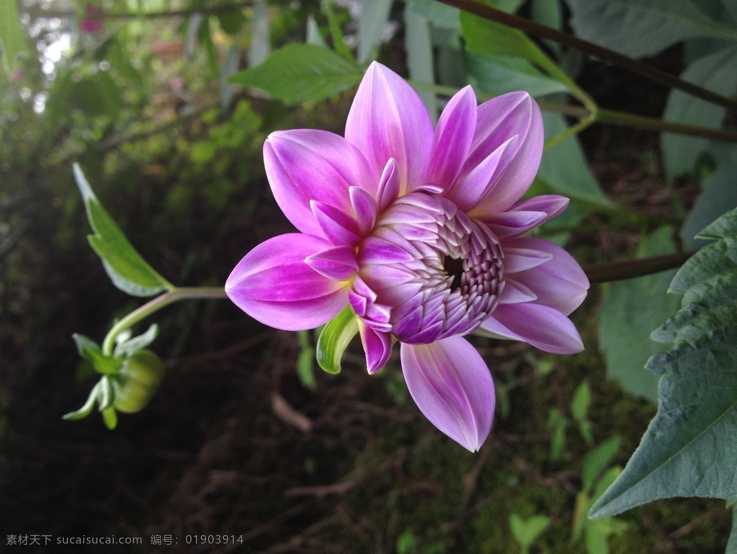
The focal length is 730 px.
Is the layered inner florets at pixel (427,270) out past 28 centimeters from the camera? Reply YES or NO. NO
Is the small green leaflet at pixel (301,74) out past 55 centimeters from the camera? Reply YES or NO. NO
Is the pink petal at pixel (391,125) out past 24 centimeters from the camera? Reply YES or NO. NO
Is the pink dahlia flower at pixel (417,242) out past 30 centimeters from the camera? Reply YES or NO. NO
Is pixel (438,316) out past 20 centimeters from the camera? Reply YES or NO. NO
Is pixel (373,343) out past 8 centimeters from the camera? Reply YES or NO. YES
